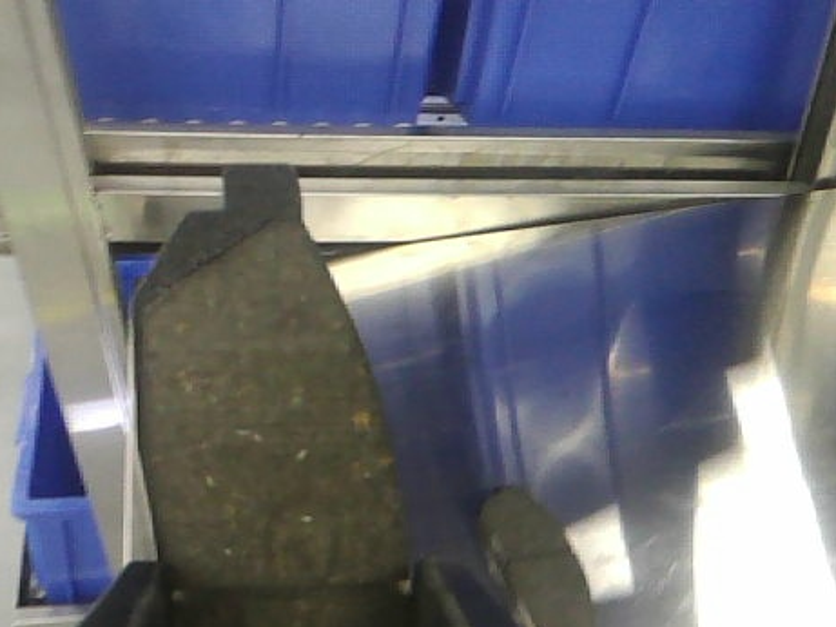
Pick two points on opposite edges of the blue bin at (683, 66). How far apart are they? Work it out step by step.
Real size ~ 27.6 cm
Edge pixels: (461, 66), (818, 66)
Size in pixels = 818 - 461 = 357 px
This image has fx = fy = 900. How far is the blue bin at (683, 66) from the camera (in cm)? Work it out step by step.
Depth = focal length * real size / size in pixels = 900 * 27.6 / 357 = 69.6 cm
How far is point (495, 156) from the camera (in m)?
0.709
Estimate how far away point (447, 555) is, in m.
0.437
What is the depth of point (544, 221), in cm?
70.9
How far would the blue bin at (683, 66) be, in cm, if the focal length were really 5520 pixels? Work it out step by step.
Depth = focal length * real size / size in pixels = 5520 * 27.6 / 357 = 426.8 cm
